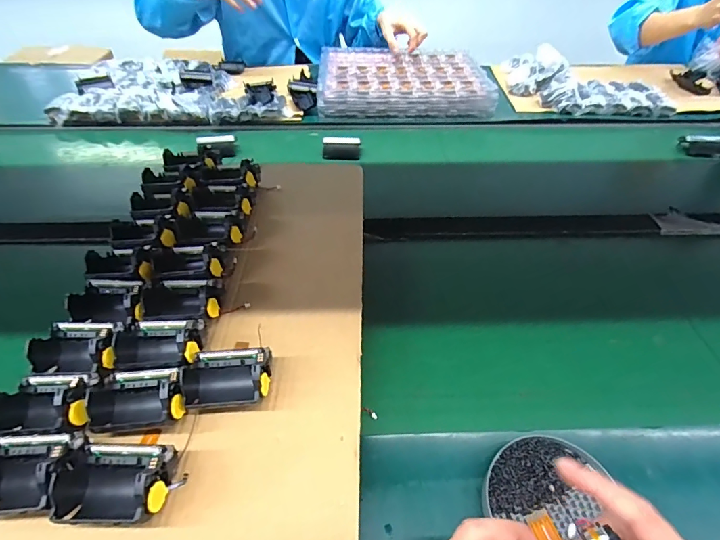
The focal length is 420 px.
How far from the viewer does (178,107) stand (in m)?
0.812

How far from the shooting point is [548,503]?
354 mm

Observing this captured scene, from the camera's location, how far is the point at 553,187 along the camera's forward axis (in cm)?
83.7

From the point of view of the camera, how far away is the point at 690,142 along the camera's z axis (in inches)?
31.26

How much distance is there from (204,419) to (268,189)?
33.2 centimetres

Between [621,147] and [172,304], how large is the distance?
0.996m

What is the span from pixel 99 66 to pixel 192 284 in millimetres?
839

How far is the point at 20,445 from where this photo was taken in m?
0.322

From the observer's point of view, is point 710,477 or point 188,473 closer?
point 188,473

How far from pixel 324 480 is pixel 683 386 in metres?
0.402

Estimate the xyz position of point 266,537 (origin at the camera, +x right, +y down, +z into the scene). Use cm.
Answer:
(-6.8, 19.5, 30.4)

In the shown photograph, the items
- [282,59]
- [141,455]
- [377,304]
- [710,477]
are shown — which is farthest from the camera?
[282,59]

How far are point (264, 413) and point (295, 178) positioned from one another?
0.359 metres

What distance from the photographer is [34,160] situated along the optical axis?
80.7 cm

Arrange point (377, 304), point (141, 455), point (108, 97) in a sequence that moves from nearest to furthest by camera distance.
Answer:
1. point (141, 455)
2. point (377, 304)
3. point (108, 97)

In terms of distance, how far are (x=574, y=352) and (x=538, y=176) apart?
45.0cm

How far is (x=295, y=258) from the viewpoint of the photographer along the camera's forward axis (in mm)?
508

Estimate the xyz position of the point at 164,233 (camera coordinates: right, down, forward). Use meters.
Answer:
(-0.229, -0.043, 0.488)

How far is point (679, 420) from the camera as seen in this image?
43.3 centimetres

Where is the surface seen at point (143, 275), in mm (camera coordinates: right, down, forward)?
(-232, 6, 447)

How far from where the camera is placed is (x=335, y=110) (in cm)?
84.9

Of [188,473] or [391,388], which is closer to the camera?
[188,473]
